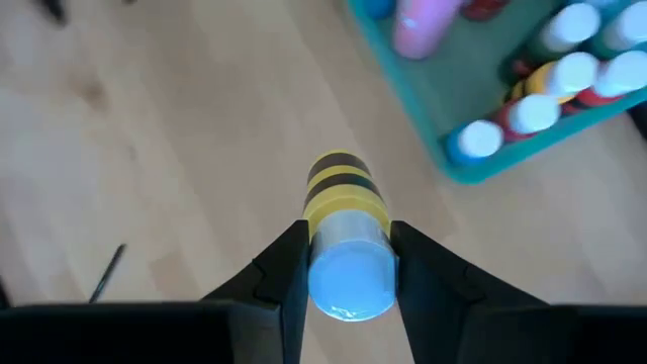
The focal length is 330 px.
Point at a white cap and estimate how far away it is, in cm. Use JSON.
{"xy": [351, 272], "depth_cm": 8.8}
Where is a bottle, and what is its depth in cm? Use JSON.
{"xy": [562, 77], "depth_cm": 23.1}
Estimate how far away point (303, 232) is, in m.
0.094
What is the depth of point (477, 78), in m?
0.333
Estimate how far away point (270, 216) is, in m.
0.361
